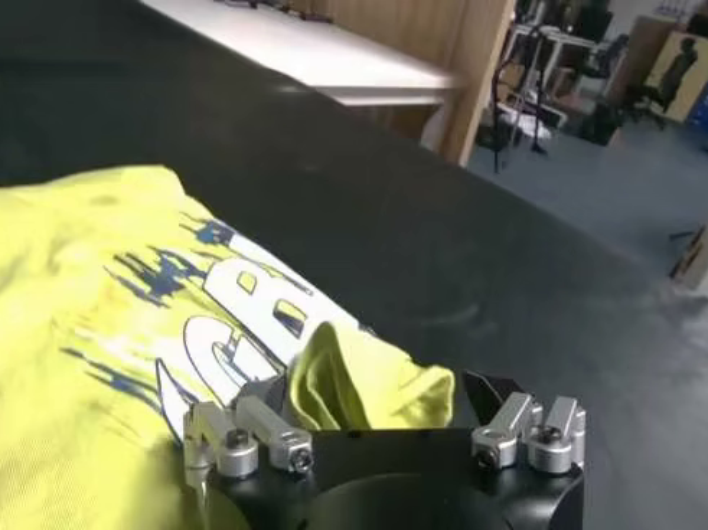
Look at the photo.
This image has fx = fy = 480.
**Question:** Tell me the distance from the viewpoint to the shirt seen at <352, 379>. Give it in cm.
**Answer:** 22.7 centimeters

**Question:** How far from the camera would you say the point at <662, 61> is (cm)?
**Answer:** 592.4 centimeters

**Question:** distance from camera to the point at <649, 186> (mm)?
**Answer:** 3648 millimeters

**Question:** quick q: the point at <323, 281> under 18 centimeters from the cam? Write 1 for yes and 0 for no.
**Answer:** 0

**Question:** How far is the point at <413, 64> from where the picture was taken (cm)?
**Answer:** 120.1 centimeters

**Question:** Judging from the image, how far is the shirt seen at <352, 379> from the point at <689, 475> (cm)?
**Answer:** 18.1 centimeters

